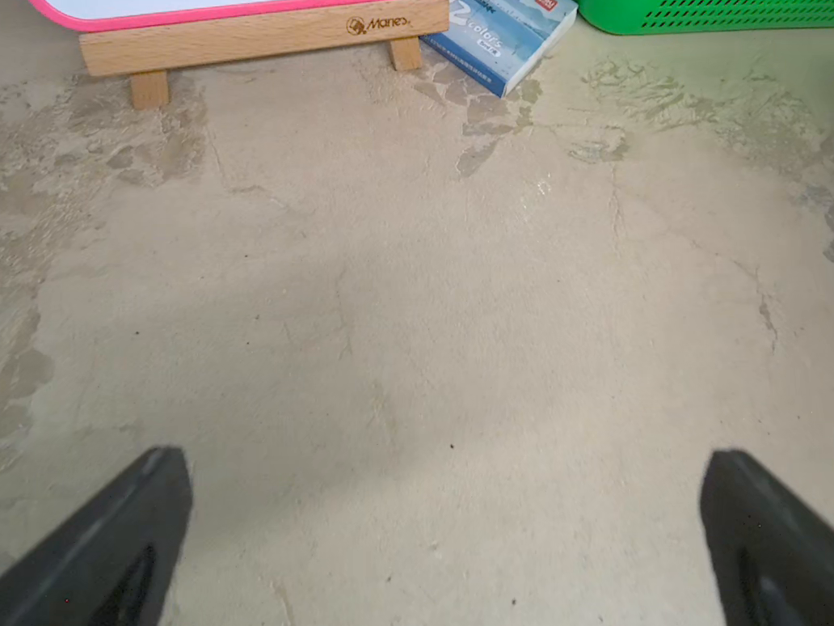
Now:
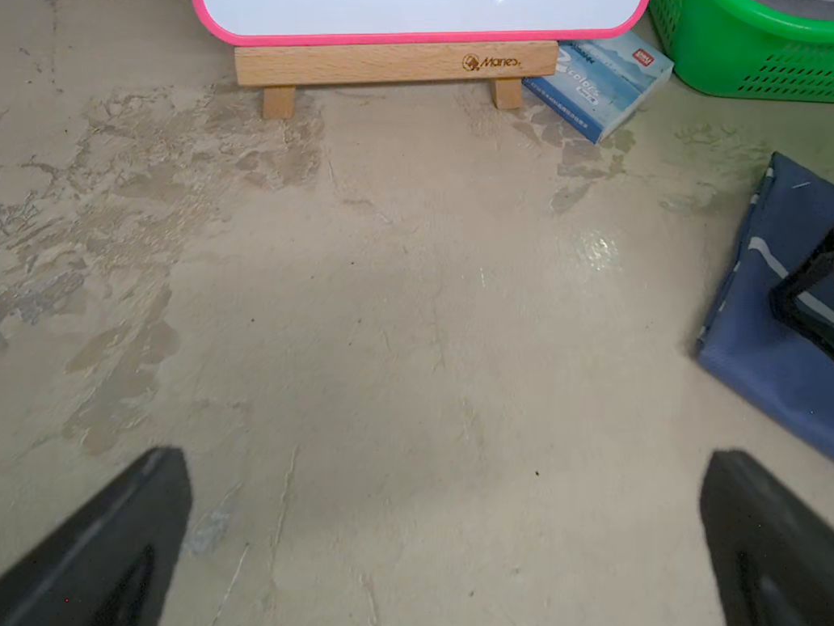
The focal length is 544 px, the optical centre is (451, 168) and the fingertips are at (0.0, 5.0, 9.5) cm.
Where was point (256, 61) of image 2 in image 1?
[107, 47]
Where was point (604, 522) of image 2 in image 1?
[522, 484]
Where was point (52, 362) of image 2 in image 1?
out of view
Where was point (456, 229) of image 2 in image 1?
[357, 205]
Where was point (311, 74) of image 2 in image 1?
[176, 56]
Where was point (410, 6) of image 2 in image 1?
out of view
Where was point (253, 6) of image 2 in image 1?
out of view
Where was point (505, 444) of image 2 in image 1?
[419, 422]
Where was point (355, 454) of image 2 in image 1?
[259, 458]
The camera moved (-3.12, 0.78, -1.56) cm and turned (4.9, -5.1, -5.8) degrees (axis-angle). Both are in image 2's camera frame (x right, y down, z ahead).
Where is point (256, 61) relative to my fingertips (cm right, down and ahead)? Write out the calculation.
Same point in image 1: (107, 47)
Lens distortion: small
With the camera's turn undone = (107, 47) rotated by (-4.9, 5.1, 5.8) degrees = (187, 70)
Shift in x = 187 - 256 = -69 px
Pixels from centre = 187 - 451 = -264 px
Depth = (focal length * move right - pixels from centre * move ahead) / shift = (544 * (-3.12) - (-264) * (-1.56)) / (-69) = (-1697.28 - 411.84) / (-69) = -2109.12 / (-69) = 30.6 cm
Right of the camera: about -10.9 cm
Down from the camera: about -5.6 cm
From the fingertips = (right, down, depth) - fingertips = (-10.9, -5.6, 30.6) - (0.0, 5.0, 9.5) = (-10.9, -10.6, 21.1) cm
Between the fingers? no
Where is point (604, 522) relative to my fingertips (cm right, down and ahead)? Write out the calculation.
Same point in image 1: (522, 484)
Lens distortion: small
With the camera's turn undone = (522, 484) rotated by (-4.9, 5.1, 5.8) degrees = (540, 563)
Shift in x = 540 - 604 = -64 px
Pixels from centre = 540 - 451 = 89 px
Depth = (focal length * move right - pixels from centre * move ahead) / shift = (544 * (-3.12) - 89 * (-1.56)) / (-64) = (-1697.28 - (-138.84)) / (-64) = -1558.44 / (-64) = 24.4 cm
Right of the camera: about 6.9 cm
Down from the camera: about 14.9 cm
From the fingertips = (right, down, depth) - fingertips = (6.9, 14.9, 24.4) - (0.0, 5.0, 9.5) = (6.9, 9.9, 14.9) cm
Between the fingers? no
